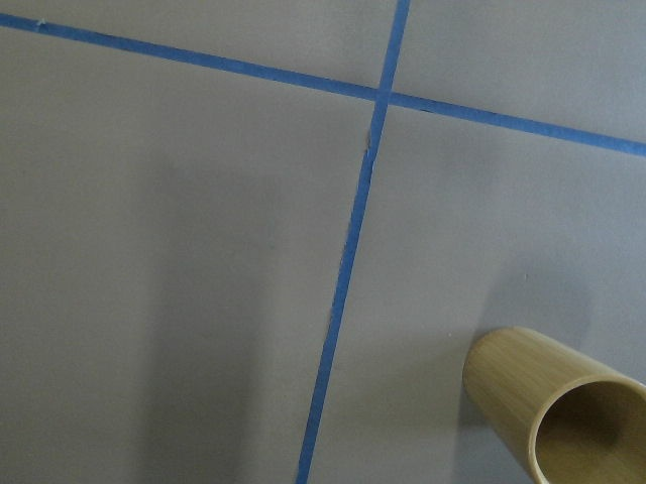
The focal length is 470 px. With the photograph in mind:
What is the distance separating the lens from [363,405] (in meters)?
0.386

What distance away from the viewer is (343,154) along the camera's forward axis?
37.9cm

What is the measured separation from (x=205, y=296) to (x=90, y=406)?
13.3cm

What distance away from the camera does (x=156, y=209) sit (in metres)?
0.381

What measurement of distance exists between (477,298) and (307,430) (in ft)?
0.582

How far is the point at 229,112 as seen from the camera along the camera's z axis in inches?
14.90

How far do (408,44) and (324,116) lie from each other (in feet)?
0.291

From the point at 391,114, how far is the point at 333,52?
0.223ft

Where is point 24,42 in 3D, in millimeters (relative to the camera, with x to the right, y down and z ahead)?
(-244, -161, 378)

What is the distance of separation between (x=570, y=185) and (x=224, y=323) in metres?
0.304

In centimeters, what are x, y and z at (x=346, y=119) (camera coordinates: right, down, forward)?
(1.8, -9.8, 37.8)

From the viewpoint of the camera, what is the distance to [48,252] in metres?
0.383

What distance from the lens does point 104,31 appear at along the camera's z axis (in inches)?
14.85

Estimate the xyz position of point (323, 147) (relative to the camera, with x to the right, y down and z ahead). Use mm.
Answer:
(-1, -75, 379)

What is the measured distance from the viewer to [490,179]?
0.379 meters

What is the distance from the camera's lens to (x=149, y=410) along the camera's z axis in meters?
0.387

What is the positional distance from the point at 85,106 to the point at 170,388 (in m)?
0.242

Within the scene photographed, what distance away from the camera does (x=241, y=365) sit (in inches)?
15.16
